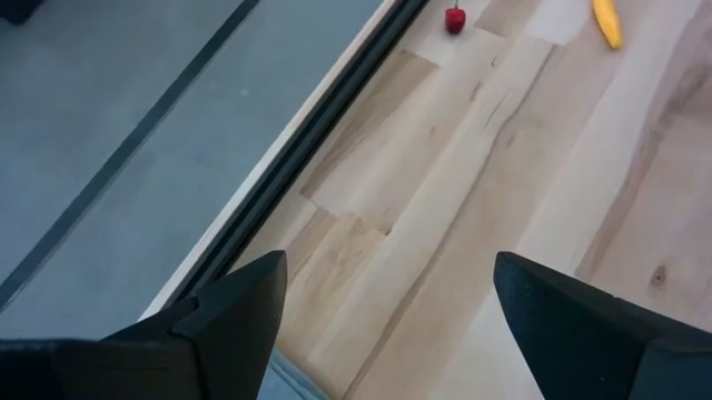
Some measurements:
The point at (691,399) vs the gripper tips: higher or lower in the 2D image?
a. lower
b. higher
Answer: a
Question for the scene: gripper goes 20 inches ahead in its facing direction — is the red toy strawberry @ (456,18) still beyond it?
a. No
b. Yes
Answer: a
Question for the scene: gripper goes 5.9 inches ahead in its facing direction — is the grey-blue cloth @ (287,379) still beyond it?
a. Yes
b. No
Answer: b
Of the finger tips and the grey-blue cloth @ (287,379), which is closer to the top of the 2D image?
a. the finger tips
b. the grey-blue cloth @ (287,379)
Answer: a
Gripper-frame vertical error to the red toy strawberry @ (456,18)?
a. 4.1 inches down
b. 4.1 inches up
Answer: b
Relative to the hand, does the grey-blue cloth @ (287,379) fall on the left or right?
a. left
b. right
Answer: a
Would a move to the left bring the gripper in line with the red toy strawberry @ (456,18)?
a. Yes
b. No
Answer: b
